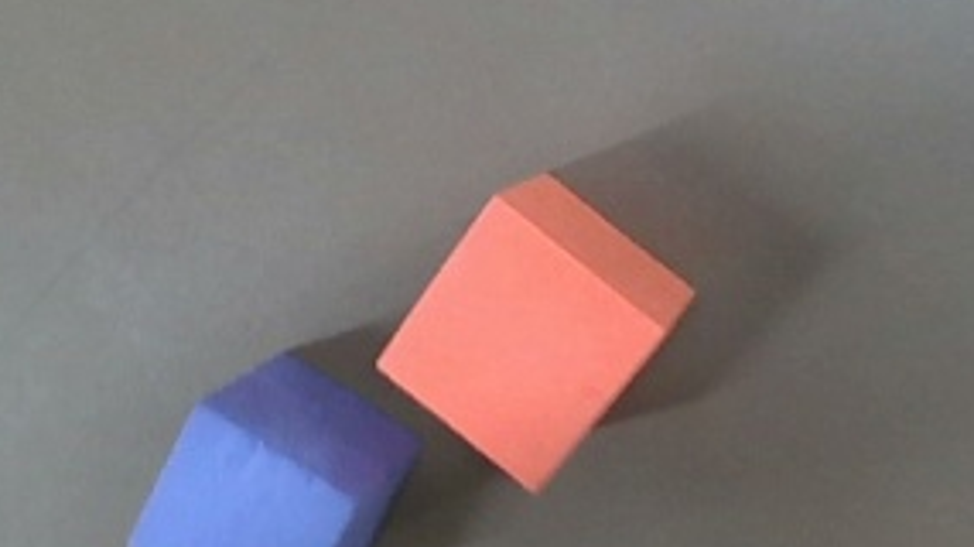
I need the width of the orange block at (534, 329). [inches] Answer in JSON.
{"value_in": 2.4}
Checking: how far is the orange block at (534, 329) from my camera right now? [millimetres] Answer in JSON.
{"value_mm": 367}
